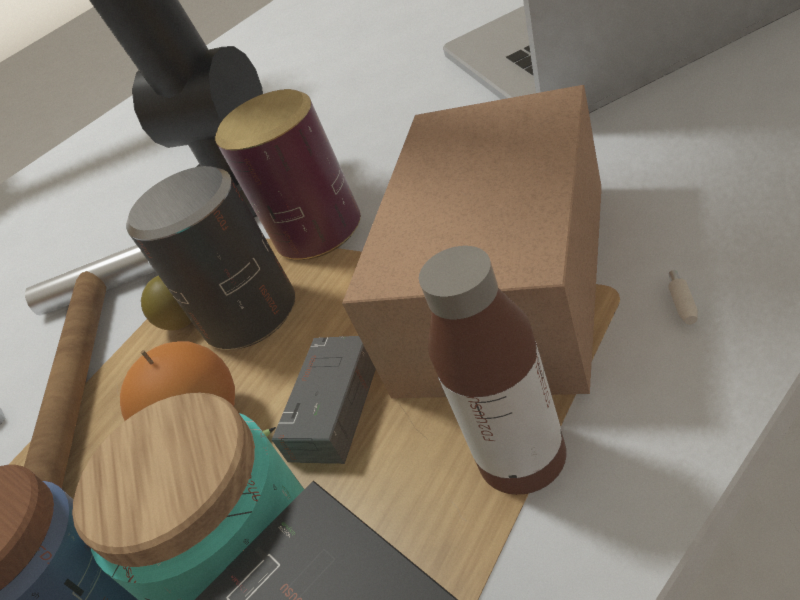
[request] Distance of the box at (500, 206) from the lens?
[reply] about 39.9 cm
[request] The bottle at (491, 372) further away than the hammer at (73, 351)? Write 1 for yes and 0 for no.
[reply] 0
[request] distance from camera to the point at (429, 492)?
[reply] about 37.9 cm
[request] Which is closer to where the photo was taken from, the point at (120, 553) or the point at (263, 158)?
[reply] the point at (120, 553)
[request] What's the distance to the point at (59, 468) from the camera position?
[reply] about 46.3 cm
